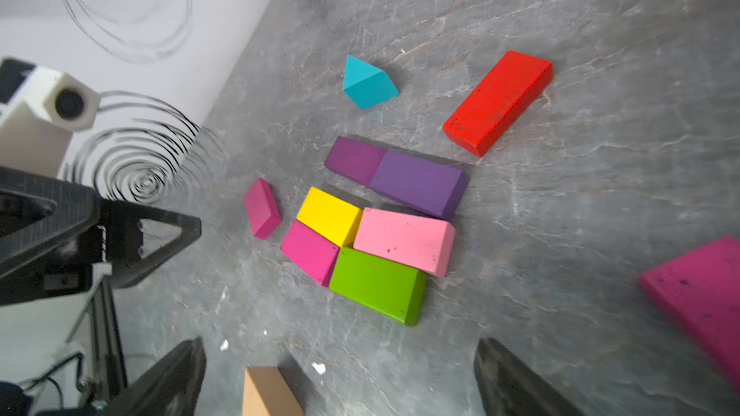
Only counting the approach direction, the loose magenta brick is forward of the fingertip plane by 18.4 centimetres.
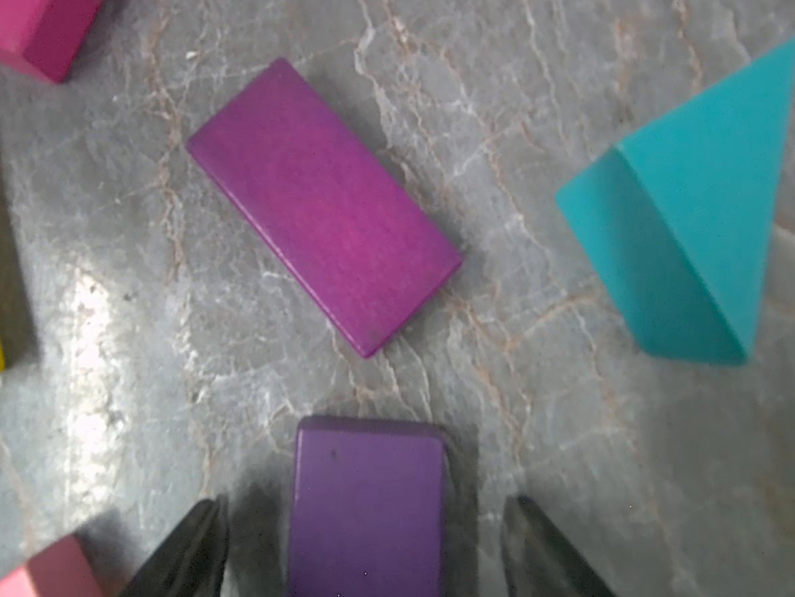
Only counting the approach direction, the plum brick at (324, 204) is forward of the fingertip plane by 2.8 centimetres.
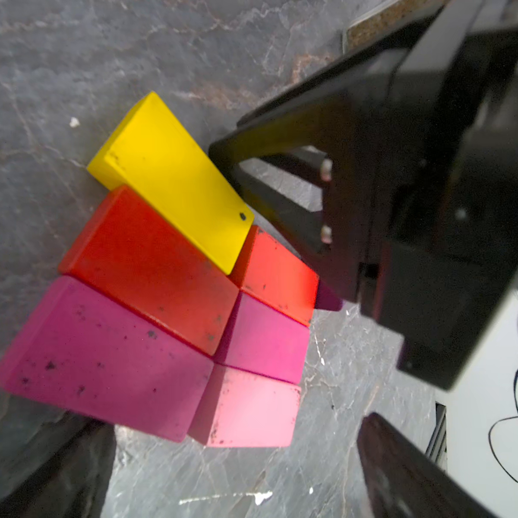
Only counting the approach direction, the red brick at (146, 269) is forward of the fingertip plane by 1.9 centimetres.
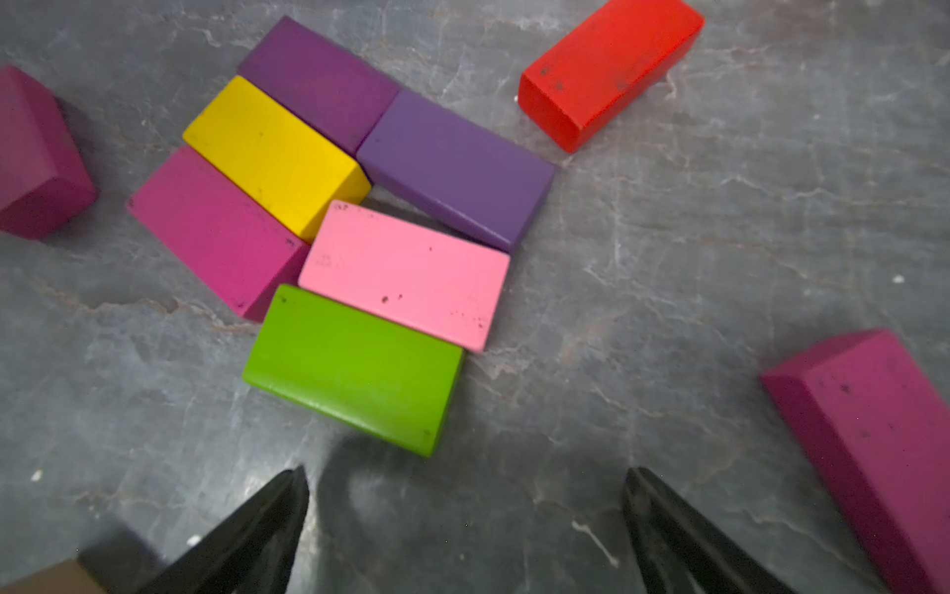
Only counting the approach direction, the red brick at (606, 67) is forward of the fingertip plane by 7.0 centimetres.
